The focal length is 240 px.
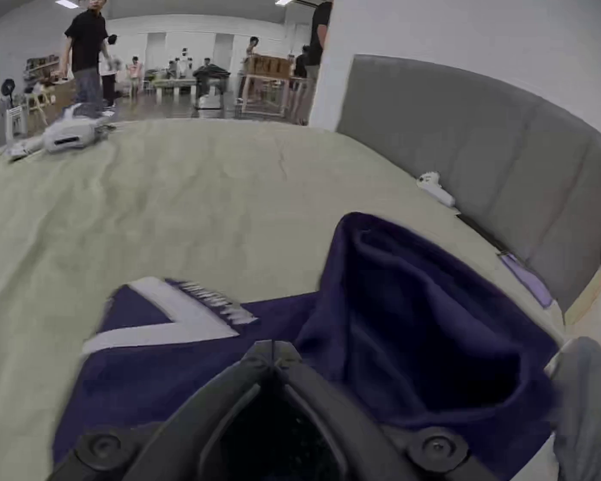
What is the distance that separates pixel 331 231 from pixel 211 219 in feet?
0.529

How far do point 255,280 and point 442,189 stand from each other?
577 millimetres

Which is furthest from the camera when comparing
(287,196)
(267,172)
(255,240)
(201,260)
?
(267,172)

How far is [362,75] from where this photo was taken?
0.837 meters

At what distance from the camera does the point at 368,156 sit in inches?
29.77

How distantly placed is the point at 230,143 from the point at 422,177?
52.4cm

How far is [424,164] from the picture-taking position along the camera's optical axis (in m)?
0.663

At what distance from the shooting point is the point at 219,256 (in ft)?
0.802

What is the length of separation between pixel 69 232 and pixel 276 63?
4.380m

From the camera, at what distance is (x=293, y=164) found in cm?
51.7

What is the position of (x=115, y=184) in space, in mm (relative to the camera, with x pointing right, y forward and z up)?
(-293, 309, 92)

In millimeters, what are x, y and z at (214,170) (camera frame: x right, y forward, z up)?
(-154, 412, 127)

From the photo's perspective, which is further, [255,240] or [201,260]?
[255,240]

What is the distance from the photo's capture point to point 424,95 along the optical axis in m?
0.607

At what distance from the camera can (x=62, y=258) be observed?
175 mm

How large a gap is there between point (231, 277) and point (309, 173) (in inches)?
12.77

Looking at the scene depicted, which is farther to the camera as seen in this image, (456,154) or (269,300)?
(456,154)

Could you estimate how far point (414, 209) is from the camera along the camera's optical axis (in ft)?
1.570

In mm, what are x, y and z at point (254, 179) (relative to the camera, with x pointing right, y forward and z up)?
(-79, 414, 108)

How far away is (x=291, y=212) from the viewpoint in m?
0.347

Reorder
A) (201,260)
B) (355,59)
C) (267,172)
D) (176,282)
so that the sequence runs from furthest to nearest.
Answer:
(355,59) > (267,172) > (201,260) > (176,282)

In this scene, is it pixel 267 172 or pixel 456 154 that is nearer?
pixel 267 172

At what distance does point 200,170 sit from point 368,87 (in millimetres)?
776
